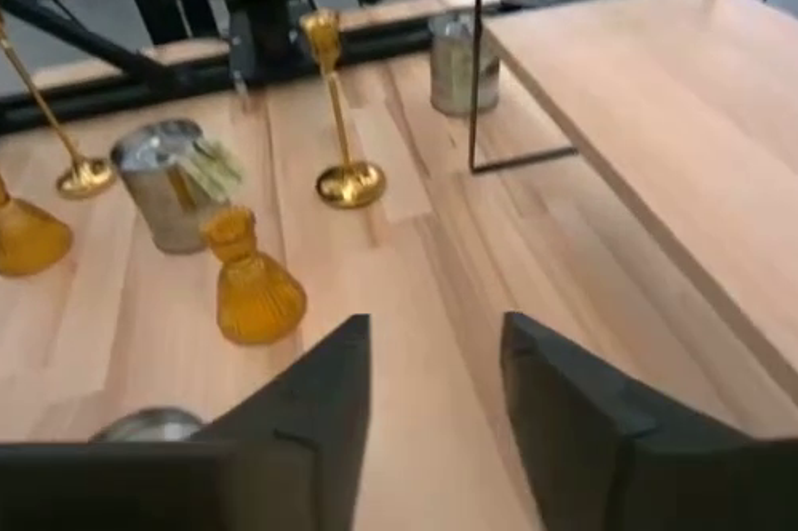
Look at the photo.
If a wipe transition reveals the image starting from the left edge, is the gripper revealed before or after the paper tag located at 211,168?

after

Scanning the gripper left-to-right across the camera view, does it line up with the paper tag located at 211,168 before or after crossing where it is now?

before

